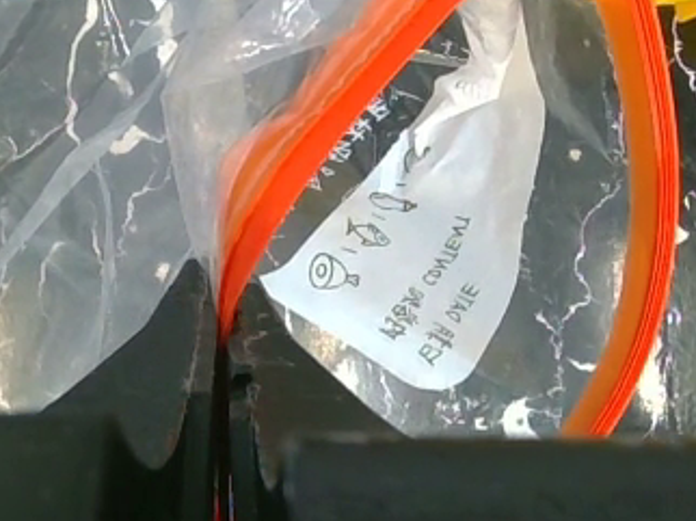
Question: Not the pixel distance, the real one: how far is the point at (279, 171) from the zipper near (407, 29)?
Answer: 2.9 cm

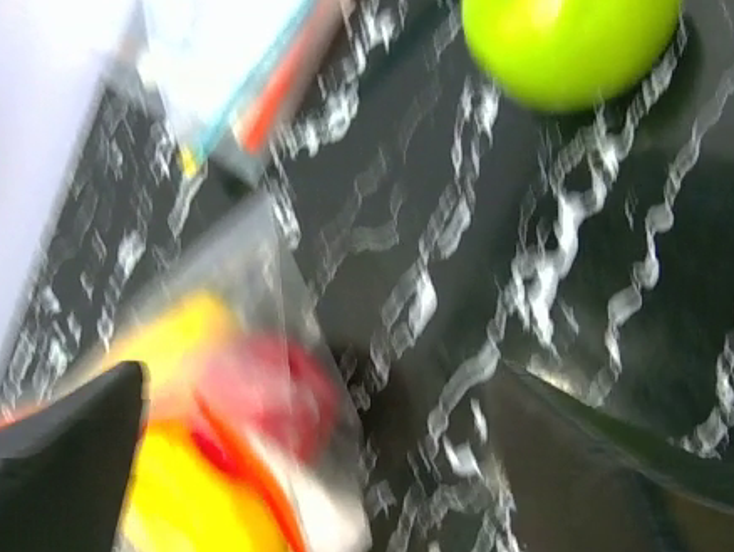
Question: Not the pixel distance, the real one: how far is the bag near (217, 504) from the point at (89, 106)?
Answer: 36.1 cm

